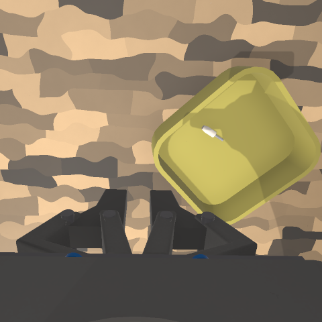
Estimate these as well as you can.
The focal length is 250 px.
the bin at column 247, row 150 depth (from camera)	43.2 cm
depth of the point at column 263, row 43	37.6 cm
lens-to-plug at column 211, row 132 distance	40.4 cm
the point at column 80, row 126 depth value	39.5 cm
